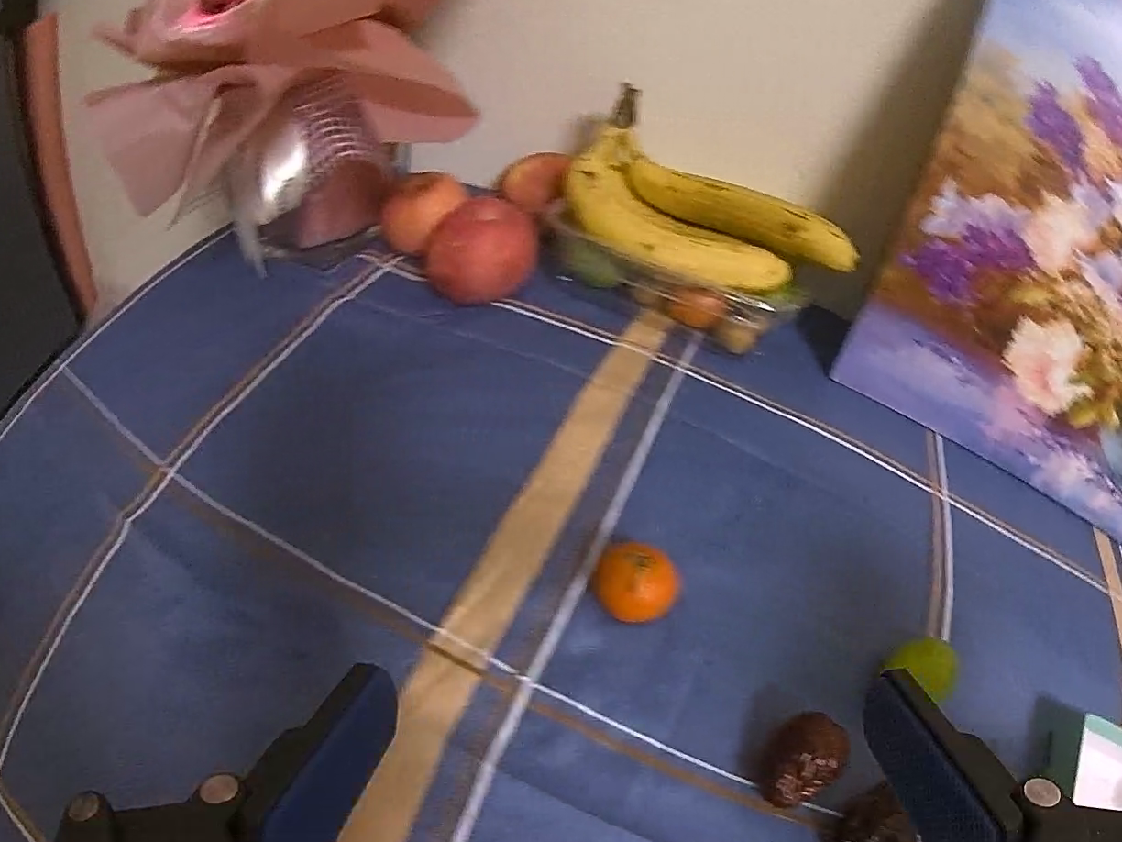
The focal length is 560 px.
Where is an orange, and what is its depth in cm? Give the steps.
Position in the image: (635, 581)
Endpoints: (596, 564), (674, 603)
Span in the image = √((674 − 596)² + (603 − 564)²) = 87 px
Actual span ≈ 3.8 cm
Distance from the camera = focal length × actual span / span in the image = 560 × 3.8 / 87 = 24.5 cm
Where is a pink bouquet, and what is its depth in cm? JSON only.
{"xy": [296, 70], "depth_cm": 18.3}
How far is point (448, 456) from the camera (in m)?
0.283
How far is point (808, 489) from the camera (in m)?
0.317
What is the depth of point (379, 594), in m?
0.233
